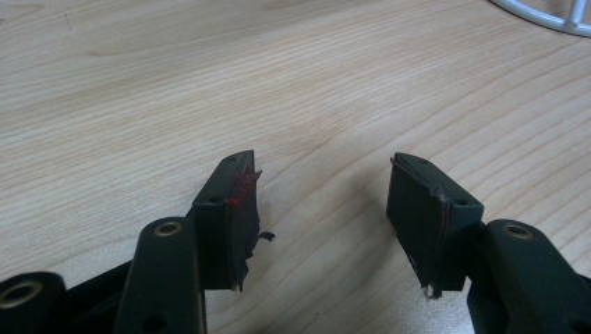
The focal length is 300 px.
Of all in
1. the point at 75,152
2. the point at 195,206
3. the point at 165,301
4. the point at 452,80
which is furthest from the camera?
the point at 452,80

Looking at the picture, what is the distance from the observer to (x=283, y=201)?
0.360 ft

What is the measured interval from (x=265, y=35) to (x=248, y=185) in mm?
101

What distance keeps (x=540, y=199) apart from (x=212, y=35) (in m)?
0.161

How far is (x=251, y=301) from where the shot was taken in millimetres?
93

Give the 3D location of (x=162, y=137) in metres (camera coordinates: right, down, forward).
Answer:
(-0.054, -0.012, 0.122)

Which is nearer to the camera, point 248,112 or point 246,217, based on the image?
point 246,217

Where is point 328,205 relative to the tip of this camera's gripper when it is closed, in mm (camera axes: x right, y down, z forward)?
(2, 6, -4)

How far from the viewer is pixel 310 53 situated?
14.9 centimetres

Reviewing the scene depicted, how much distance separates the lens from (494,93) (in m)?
0.139

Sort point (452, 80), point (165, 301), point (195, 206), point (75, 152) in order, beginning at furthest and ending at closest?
point (452, 80) → point (75, 152) → point (195, 206) → point (165, 301)

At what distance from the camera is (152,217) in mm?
105

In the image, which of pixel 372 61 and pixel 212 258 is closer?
pixel 212 258

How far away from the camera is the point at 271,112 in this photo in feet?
0.426

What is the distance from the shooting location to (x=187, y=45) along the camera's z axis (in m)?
0.149

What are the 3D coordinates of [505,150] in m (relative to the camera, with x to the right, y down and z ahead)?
(0.086, -0.007, 0.123)

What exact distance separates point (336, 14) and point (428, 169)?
4.80 inches

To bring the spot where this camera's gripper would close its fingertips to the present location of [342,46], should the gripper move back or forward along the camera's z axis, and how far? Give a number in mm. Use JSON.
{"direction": "forward", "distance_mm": 39}

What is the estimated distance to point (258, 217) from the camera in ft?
0.344

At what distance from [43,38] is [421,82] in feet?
0.609

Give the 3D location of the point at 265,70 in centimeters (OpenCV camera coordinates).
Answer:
(-1.4, -4.6, 14.2)

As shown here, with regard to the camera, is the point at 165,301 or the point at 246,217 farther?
the point at 246,217

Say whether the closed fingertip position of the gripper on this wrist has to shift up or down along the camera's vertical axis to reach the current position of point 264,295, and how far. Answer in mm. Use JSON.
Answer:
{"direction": "down", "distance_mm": 32}

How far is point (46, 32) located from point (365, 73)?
0.161m

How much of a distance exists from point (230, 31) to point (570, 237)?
169 mm

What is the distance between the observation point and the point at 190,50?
147 millimetres

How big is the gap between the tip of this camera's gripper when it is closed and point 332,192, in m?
0.005
